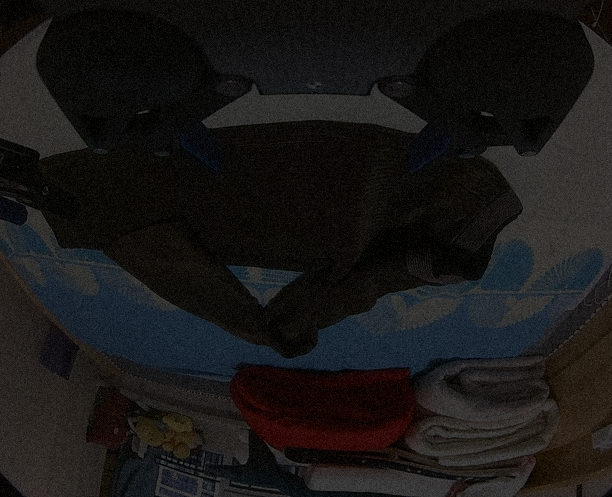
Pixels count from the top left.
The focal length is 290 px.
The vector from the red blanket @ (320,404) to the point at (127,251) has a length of 65.4cm.
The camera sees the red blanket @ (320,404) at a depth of 73.4cm.
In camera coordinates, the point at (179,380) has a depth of 107.9cm.
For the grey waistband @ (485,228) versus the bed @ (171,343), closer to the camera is the grey waistband.
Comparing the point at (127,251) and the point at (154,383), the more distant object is the point at (154,383).
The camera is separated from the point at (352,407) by 72.4cm.
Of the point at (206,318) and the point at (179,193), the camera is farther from the point at (206,318).
